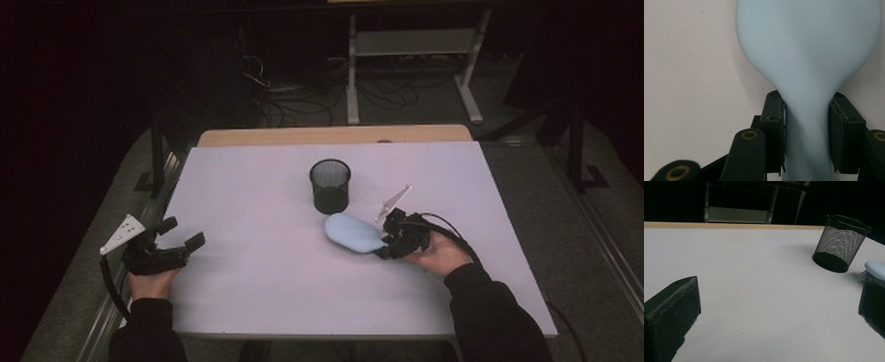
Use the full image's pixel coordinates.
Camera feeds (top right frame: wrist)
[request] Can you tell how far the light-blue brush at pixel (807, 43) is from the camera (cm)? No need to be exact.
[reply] I'd say 8cm.
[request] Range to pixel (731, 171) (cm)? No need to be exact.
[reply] Looks like 5cm.
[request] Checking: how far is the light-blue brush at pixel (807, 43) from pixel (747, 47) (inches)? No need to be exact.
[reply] About 1in, straight-line.
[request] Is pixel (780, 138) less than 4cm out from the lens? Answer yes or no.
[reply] No.
